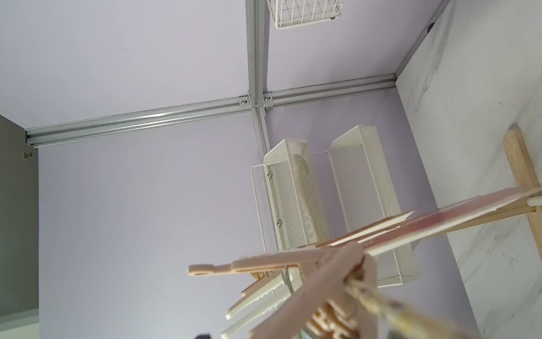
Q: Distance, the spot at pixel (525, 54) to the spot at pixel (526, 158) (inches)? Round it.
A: I'd say 6 inches.
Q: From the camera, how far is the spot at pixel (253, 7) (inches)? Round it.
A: It's about 23 inches away.
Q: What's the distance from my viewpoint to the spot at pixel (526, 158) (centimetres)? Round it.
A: 50 centimetres, roughly.
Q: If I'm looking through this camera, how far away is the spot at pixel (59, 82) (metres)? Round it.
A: Roughly 0.69 metres.
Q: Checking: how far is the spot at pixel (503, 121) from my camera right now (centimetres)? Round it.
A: Maybe 54 centimetres.
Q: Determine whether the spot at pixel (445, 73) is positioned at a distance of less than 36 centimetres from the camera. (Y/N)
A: N
